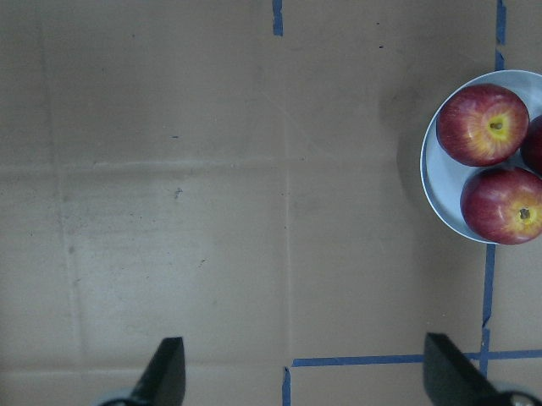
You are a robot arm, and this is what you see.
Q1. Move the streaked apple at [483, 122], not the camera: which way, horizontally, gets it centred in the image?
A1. left

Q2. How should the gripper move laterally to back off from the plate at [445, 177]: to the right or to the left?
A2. left

